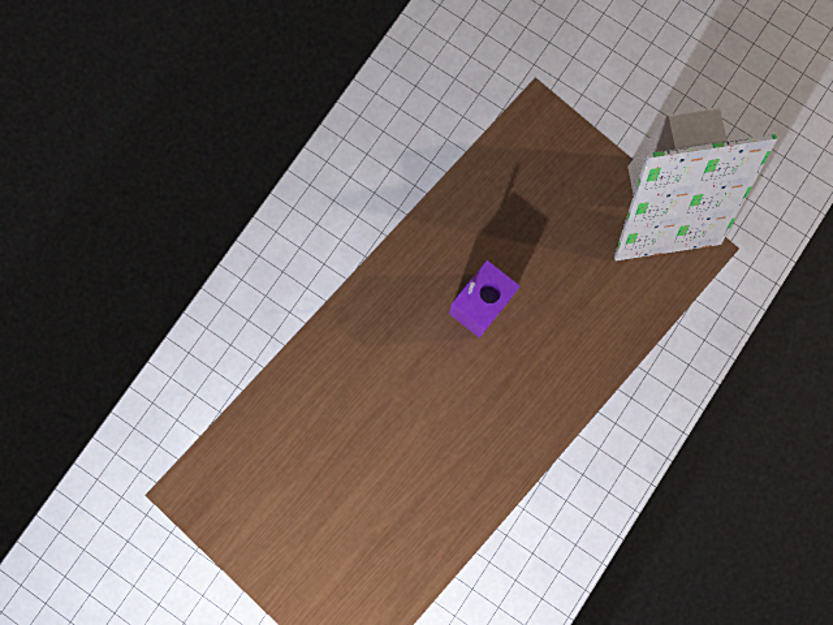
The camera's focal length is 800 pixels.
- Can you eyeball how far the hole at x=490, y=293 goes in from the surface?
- 3 cm
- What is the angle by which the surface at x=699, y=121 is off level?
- 0°
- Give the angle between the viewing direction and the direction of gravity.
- 9°
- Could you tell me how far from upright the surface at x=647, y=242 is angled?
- 19°
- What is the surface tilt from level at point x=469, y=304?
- 1°
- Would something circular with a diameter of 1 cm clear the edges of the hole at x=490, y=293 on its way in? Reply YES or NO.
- YES
